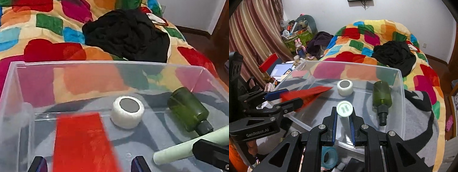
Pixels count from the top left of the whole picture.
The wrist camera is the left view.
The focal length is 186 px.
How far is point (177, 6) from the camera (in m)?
1.647
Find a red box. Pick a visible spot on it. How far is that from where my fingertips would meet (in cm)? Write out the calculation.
Where the fingertips would meet: pixel (89, 161), depth ≈ 13.1 cm
Red box: pixel (87, 163), depth ≈ 16.5 cm
Ahead = object depth − fingertip depth = 16.5 − 13.1 = 3.4 cm
Right of the fingertips ≈ -0.2 cm
Down from the fingertips ≈ 1.1 cm
Straight-line distance = √(ahead² + right² + down²) = √(3.4² + (-0.2)² + 1.1²) = 3.6 cm
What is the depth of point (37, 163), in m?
0.104
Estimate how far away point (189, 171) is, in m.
0.190
